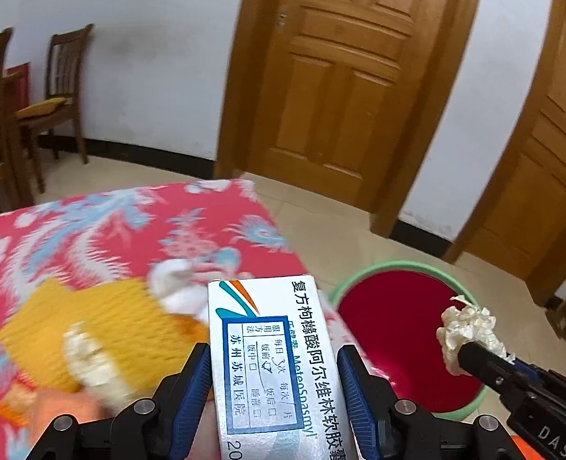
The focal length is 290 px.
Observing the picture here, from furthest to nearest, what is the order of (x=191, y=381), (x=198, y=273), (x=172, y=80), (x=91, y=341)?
(x=172, y=80)
(x=198, y=273)
(x=91, y=341)
(x=191, y=381)

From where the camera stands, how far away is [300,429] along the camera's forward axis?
0.085m

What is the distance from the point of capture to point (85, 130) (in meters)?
1.551

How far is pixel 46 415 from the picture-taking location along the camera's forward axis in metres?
0.104

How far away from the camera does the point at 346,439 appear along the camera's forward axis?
0.277 feet

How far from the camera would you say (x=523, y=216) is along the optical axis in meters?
1.341

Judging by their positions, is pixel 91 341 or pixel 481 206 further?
pixel 481 206

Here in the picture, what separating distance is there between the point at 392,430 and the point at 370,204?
1.668 metres

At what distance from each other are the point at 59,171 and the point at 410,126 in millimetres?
2064

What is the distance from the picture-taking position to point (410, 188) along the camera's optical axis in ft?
4.303

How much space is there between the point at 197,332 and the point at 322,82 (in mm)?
1467

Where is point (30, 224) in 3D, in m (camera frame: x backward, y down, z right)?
(-0.289, -0.025, -0.347)

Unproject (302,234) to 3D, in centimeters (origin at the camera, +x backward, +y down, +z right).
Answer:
(-134.8, 2.1, 8.9)

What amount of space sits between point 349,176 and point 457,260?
80.4 cm

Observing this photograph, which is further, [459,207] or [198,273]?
[459,207]

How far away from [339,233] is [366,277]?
3.407 ft

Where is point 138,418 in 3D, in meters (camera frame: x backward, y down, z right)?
(-0.059, 0.049, -0.040)

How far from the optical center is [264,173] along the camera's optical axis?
67.24 inches

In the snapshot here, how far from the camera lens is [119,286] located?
16.7 cm

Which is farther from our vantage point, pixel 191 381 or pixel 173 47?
pixel 173 47

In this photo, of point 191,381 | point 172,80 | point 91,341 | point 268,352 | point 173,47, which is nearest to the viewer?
point 191,381

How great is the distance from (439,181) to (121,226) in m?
1.358

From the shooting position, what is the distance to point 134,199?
0.375 meters
